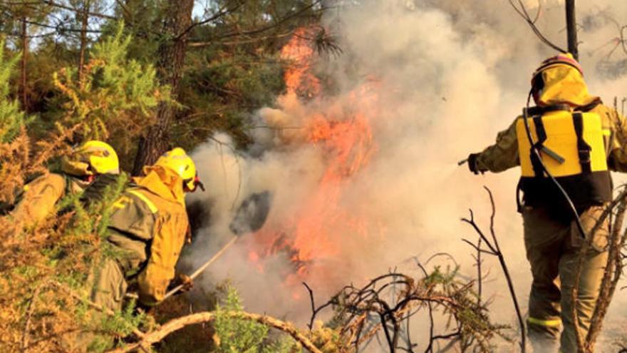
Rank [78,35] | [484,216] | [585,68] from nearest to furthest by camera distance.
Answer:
1. [78,35]
2. [484,216]
3. [585,68]

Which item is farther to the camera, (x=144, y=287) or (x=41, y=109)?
(x=41, y=109)

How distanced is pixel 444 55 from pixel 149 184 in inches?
219

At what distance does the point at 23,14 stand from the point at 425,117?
4.89m

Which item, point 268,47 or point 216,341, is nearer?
point 216,341

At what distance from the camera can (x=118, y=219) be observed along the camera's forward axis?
3393 millimetres

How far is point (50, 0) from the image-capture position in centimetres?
540

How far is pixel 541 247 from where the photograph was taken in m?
3.76

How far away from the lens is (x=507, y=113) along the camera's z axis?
25.5ft

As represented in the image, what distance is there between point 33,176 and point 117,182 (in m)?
1.06

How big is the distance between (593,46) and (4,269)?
28.5 feet

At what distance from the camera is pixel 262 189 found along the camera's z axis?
8.41 metres

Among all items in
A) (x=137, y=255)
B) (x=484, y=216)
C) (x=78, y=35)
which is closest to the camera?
(x=137, y=255)

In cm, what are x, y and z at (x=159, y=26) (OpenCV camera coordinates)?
(-162, -158, 619)

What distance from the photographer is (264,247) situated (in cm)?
793

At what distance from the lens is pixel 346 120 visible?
8.38 m

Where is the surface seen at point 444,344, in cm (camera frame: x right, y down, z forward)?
(115, 146, 512)

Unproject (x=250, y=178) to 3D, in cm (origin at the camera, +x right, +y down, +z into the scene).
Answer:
(-92, 3, 853)

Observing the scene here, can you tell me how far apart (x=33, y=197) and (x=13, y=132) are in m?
0.34

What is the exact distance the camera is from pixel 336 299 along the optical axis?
10.00 feet

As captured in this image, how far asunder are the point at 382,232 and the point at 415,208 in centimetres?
51

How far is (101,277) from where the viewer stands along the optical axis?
10.4ft

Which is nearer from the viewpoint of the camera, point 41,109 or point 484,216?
point 484,216
